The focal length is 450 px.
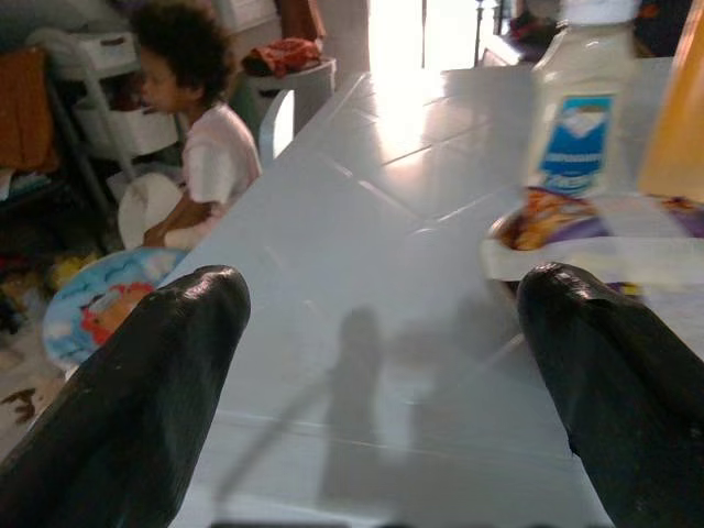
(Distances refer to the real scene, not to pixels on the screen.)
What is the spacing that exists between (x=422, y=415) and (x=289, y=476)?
2.31 inches

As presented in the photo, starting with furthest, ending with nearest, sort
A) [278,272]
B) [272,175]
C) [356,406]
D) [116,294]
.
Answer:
[116,294], [272,175], [278,272], [356,406]

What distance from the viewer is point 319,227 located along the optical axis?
0.33 meters

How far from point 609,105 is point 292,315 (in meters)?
0.24

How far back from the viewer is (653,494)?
62mm

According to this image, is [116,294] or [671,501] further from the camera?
[116,294]

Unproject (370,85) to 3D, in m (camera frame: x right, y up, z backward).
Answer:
(0.022, 0.280, -0.698)

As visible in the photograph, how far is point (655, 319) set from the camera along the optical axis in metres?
0.07

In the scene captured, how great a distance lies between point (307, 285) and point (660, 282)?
0.18 metres

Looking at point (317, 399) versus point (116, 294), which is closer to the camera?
point (317, 399)

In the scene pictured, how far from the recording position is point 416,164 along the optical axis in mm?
422

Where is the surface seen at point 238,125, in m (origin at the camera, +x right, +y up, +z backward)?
(-0.263, 0.310, -1.000)

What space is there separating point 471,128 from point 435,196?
182 millimetres

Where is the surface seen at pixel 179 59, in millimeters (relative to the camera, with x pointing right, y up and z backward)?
(-363, 422, -919)

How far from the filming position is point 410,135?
1.606ft

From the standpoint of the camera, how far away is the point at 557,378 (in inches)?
3.45

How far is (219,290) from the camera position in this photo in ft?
0.29

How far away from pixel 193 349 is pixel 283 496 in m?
0.11

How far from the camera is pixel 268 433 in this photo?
18.3cm

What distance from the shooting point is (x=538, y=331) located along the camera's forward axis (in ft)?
0.31

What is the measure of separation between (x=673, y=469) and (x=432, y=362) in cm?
15.4

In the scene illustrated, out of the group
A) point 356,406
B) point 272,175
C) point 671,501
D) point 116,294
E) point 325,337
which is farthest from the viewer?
point 116,294
